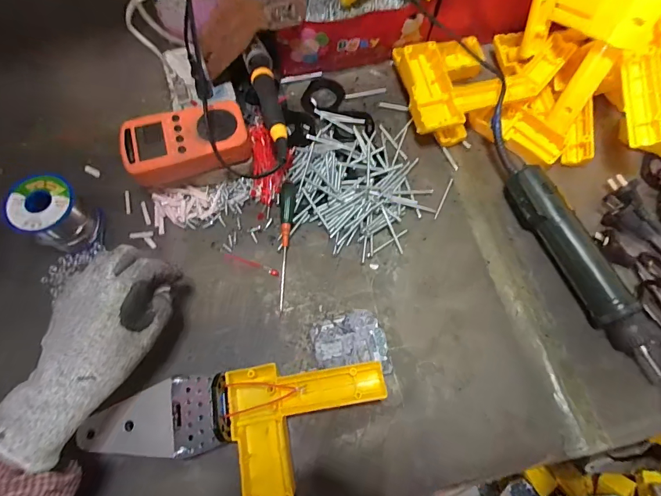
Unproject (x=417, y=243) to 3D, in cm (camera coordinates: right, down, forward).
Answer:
(9.8, -0.6, 43.1)

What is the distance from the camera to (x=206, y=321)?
39.4cm

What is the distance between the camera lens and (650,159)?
0.48 m

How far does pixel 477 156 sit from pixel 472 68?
0.12 m

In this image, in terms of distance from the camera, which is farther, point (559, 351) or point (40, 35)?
point (40, 35)

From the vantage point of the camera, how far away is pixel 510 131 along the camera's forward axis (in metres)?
0.48

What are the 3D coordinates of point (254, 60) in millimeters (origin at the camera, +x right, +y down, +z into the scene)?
(-91, -222, 450)

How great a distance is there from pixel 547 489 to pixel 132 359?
0.92 meters

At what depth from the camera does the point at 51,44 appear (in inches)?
20.41

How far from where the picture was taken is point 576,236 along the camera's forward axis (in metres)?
0.40

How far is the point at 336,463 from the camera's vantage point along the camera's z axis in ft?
1.16

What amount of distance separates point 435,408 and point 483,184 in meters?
0.27

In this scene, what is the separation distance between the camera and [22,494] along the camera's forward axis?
0.802 ft

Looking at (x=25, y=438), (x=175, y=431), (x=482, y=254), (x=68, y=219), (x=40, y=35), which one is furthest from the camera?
(x=40, y=35)

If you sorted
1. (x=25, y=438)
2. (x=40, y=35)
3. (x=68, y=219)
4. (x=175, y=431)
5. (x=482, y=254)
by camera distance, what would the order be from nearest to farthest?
1. (x=25, y=438)
2. (x=175, y=431)
3. (x=68, y=219)
4. (x=482, y=254)
5. (x=40, y=35)

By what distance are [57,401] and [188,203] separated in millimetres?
230

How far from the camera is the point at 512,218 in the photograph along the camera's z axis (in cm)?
45.2

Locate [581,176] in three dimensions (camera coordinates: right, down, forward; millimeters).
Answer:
(314, -89, 480)

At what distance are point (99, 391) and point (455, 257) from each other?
35.9 centimetres

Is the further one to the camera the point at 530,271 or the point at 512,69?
the point at 512,69

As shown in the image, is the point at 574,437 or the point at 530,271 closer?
the point at 574,437

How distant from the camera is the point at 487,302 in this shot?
1.339 ft

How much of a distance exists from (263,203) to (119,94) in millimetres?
403
